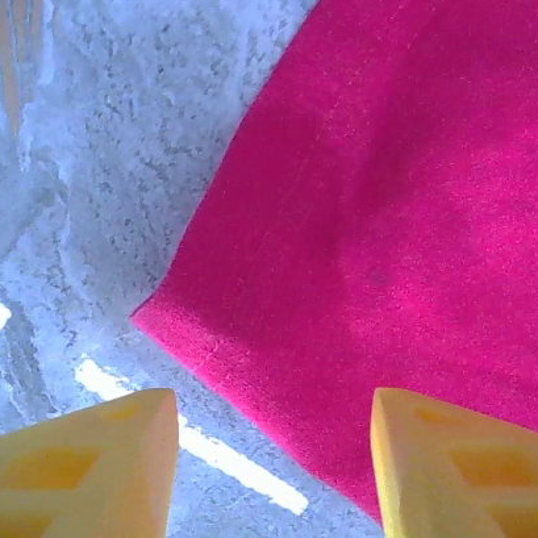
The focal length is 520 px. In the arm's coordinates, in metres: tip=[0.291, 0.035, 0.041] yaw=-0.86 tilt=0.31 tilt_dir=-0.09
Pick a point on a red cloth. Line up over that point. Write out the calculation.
Red cloth: pixel (440, 215)
Where the gripper would land: (247, 348)
Gap right in the image ~ 0.046 m
Gap up in the image ~ 0.029 m
Image right, in the arm's axes = (cos(yaw), sin(yaw)) = (cos(-0.86), sin(-0.86)) = (0.652, -0.758)
Image up, in the arm's axes = (-sin(yaw), cos(yaw)) = (0.758, 0.652)
Move = gap right * image right + gap up * image up = 0.046 * (0.652, -0.758) + 0.029 * (0.758, 0.652) = (0.052, -0.016) m
Target = tip + move = (0.291, 0.035) + (0.052, -0.016) = (0.343, 0.019) m
Distance to move = sqrt(0.052**2 + (-0.016)**2) = 0.054 m
Already lined up (within 0.02 m)? 0.054 >= 0.02, so no
